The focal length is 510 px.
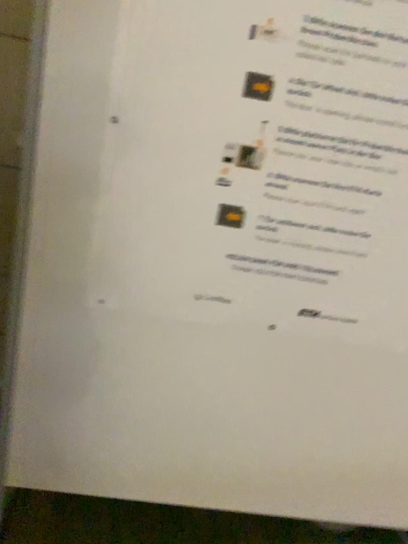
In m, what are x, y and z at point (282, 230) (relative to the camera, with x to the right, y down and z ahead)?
(0.18, -0.10, 1.18)

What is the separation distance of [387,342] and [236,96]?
71cm

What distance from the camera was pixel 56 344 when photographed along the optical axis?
1257mm

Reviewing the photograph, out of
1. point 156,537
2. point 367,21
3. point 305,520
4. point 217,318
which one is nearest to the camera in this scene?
point 367,21

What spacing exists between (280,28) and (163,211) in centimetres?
46

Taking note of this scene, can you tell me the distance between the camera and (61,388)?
4.26 ft

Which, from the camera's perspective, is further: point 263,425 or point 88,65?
point 263,425

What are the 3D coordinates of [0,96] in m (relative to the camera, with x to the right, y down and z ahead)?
(-0.64, -0.55, 1.59)

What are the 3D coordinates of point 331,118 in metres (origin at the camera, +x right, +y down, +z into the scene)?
(0.28, -0.33, 1.10)

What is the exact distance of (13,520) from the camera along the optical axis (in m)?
1.47

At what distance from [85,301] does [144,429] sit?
15.1 inches

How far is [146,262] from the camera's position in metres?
1.19

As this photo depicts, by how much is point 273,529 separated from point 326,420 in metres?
0.49

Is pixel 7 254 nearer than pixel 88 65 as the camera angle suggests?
No

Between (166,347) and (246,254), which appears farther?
(166,347)

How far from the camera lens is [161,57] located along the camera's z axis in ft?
3.43

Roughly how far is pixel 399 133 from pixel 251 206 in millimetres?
367

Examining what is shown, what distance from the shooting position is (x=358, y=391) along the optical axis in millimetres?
1343

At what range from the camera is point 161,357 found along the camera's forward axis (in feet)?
4.21

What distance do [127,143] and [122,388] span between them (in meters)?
0.61

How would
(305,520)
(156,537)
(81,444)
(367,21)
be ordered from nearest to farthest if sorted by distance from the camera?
1. (367,21)
2. (81,444)
3. (156,537)
4. (305,520)

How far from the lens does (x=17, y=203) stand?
3.76ft

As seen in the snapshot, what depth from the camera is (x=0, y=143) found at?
1640 mm
